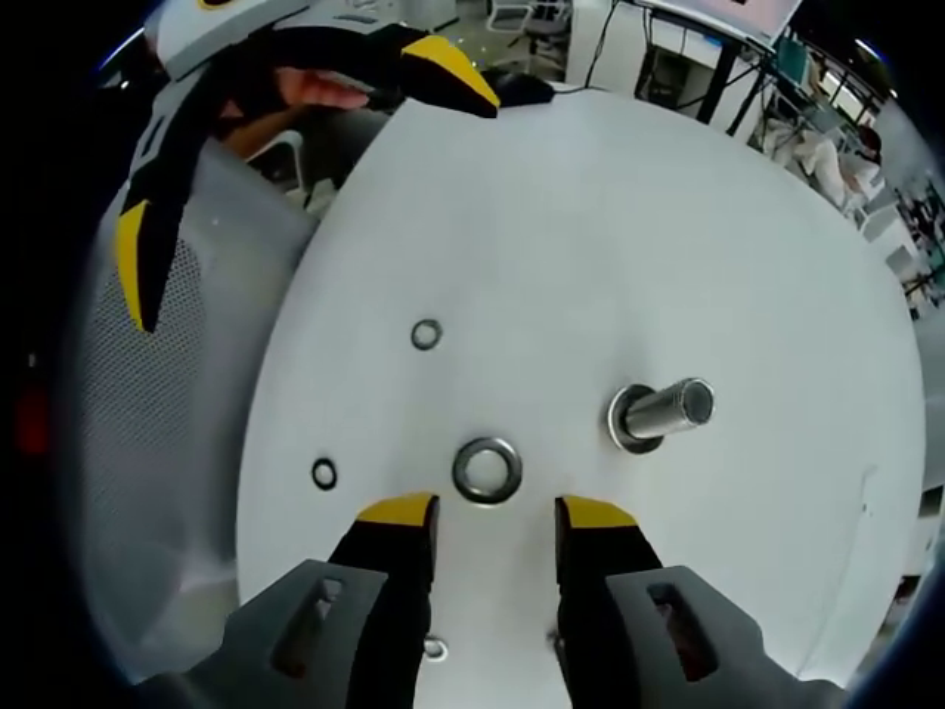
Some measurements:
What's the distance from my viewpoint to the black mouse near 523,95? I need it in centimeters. It's 23.7 centimeters away.
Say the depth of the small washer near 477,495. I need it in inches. Maybe 5.8 inches.
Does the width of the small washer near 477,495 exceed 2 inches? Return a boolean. False
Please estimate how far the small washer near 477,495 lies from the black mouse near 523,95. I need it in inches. About 14.1 inches.
